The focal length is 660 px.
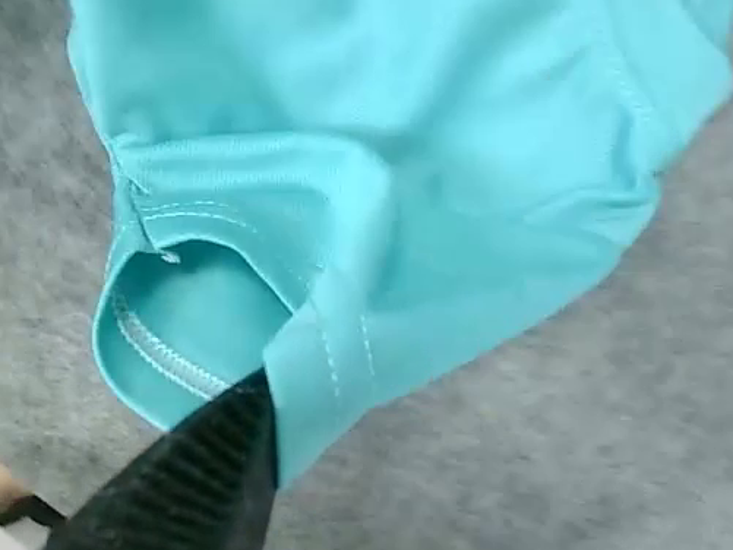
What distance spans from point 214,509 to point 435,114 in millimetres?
137

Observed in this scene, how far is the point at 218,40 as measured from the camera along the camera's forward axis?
18.8 cm

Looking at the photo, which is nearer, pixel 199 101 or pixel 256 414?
pixel 256 414

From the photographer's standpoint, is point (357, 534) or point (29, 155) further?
point (357, 534)

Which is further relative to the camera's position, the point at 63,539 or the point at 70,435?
the point at 70,435

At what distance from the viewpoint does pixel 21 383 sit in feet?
0.71

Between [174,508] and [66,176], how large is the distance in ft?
0.45

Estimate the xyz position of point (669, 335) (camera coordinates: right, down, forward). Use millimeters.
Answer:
(106, 21, 235)

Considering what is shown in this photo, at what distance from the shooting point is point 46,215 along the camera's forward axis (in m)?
0.20

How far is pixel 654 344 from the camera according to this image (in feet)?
0.77

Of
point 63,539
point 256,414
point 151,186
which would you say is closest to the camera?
point 63,539

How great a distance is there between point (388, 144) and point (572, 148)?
0.06 metres

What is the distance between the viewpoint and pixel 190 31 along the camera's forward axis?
0.606ft

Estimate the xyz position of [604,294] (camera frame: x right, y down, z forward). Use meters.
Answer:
(0.081, 0.007, 0.227)

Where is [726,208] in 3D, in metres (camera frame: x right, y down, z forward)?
(0.117, -0.022, 0.220)

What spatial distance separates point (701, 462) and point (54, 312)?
238 mm

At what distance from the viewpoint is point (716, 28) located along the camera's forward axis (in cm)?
19.6

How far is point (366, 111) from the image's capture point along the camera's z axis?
195 mm

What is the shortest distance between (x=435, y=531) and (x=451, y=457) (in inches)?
1.34

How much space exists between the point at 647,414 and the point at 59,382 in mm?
206

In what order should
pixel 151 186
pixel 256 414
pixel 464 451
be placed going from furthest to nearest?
1. pixel 464 451
2. pixel 151 186
3. pixel 256 414

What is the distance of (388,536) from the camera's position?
25.4 cm

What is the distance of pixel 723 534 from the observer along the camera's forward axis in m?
0.27
